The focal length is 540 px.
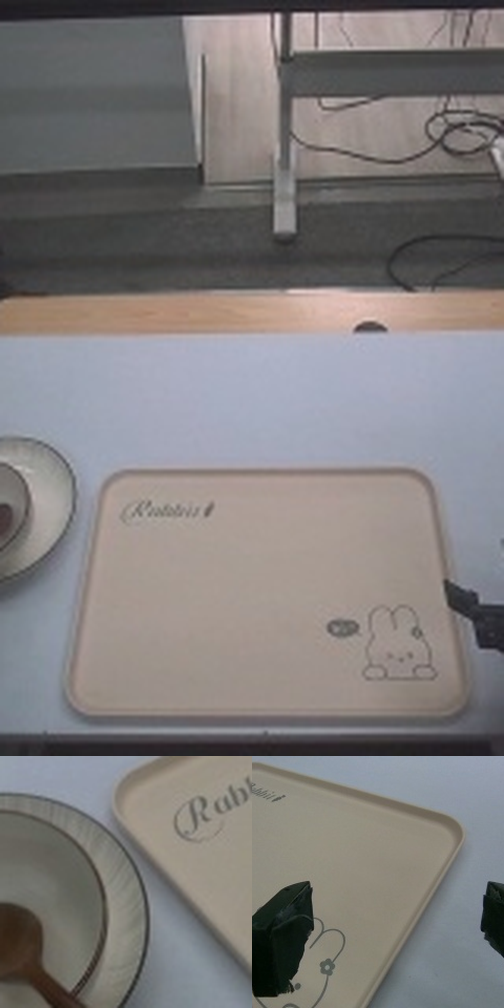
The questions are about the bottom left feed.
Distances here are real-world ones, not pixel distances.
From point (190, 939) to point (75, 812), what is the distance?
0.095 meters

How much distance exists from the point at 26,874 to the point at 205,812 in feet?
0.441

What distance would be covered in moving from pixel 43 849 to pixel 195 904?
9.1cm

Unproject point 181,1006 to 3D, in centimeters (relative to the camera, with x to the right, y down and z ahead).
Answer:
(2.6, 6.1, 27.3)

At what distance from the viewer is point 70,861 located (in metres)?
0.246

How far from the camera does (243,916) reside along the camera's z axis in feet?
0.987

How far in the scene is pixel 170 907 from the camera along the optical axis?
1.013ft

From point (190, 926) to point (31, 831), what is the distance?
105 millimetres

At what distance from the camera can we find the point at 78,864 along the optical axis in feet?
0.794

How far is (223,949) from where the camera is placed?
0.293 m

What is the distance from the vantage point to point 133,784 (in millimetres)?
359

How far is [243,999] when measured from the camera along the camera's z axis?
0.276 metres

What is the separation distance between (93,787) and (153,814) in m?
0.049

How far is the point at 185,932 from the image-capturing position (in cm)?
29.9

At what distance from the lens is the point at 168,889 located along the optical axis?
0.316 meters

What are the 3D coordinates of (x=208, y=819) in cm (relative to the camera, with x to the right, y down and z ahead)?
(4.9, -3.8, 34.2)

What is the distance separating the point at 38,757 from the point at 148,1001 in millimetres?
203

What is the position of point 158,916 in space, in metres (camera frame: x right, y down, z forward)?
(0.017, 0.019, 0.305)
